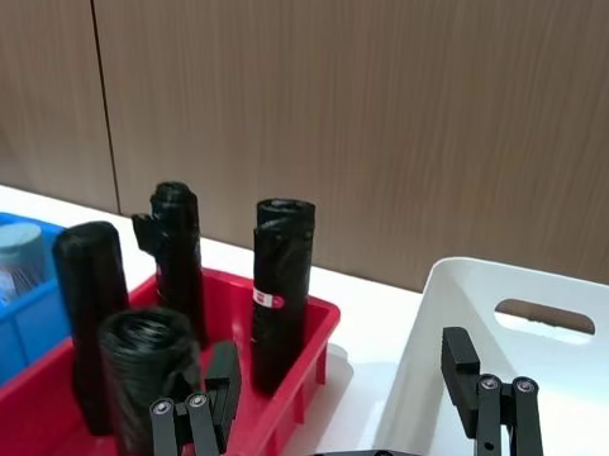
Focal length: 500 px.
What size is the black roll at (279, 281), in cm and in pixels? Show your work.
Actual span: about 16.1 cm
Edges: (270, 392), (287, 199)
Span in pixels = sqrt((287 - 270)^2 + (392 - 199)^2) = 194 px
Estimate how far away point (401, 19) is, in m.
0.476
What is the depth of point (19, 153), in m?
0.748
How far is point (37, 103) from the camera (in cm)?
69.6
